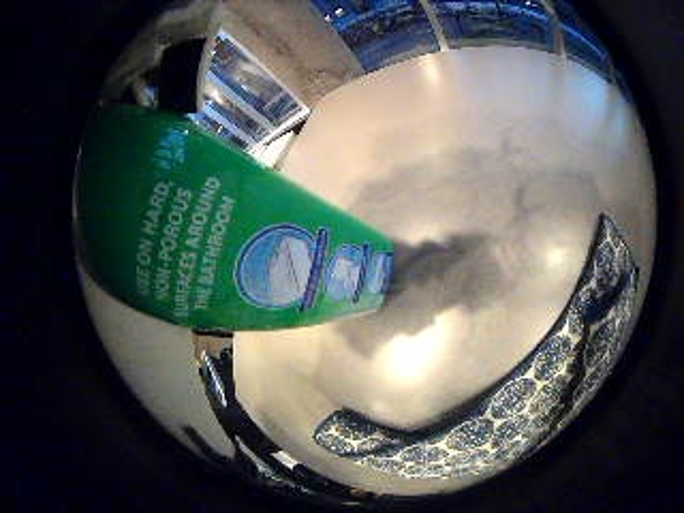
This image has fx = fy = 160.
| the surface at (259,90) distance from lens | 183.2 cm |
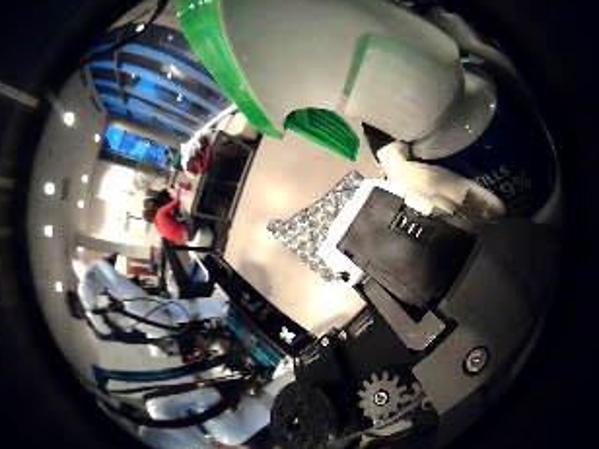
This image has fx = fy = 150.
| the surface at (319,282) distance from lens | 41.9 cm |
